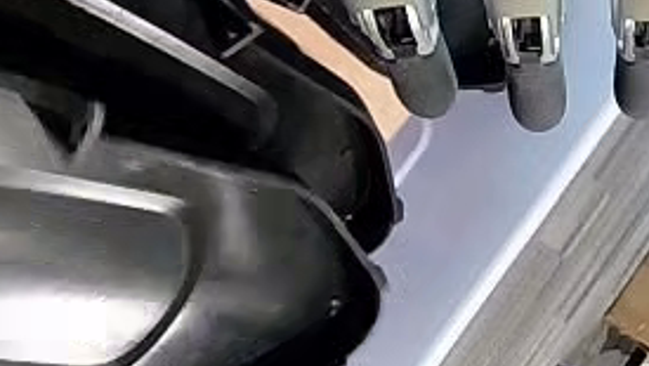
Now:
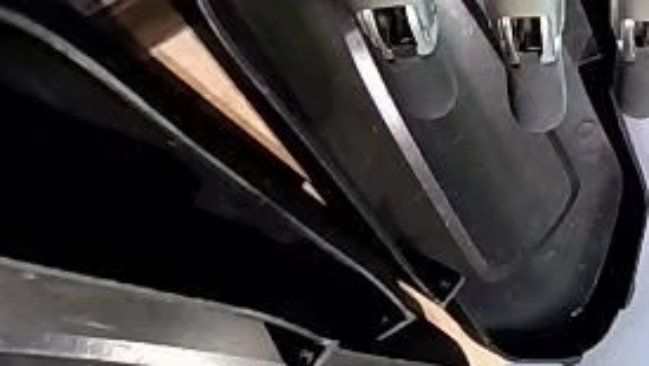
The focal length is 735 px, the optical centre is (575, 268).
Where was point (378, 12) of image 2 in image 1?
on the gripper
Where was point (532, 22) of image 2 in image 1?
on the gripper
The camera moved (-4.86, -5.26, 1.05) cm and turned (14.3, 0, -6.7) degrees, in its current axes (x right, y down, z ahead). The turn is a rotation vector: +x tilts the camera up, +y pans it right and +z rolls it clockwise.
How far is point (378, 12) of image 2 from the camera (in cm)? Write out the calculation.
Match in image 1: it moves with the camera, so can't triangulate
Depth ~ 13.8 cm
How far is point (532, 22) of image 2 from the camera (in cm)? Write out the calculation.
Match in image 1: it moves with the camera, so can't triangulate
Depth ~ 15.3 cm
